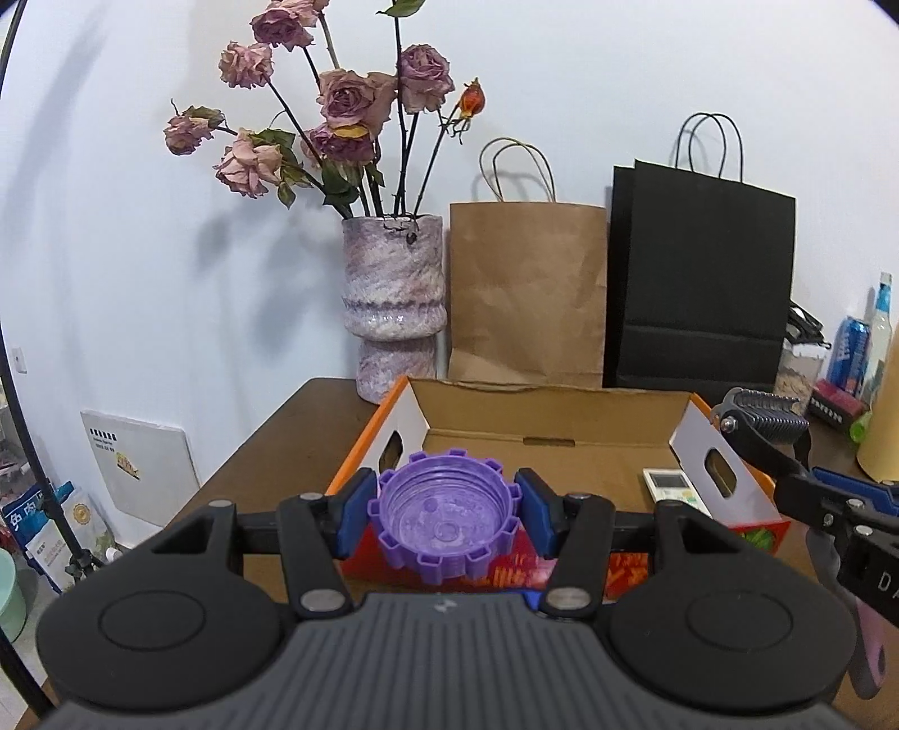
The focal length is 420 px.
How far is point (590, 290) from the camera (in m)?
0.503
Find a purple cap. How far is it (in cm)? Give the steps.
Position in the image: (441, 515)
Opposite edges: (371, 523), (518, 510)
Size in the image = sqrt((518 - 371)**2 + (523 - 510)**2) = 148 px
True size ~ 4.7 cm
Distance = focal length * true size / size in the image = 420 * 4.7 / 148 = 13.3 cm
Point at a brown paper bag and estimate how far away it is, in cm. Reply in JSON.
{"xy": [526, 264], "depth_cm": 50.9}
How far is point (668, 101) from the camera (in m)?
0.449
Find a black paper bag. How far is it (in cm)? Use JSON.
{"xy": [700, 249], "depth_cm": 42.6}
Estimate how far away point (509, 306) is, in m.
0.526
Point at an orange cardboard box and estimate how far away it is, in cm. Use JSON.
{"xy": [594, 442], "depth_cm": 45.1}
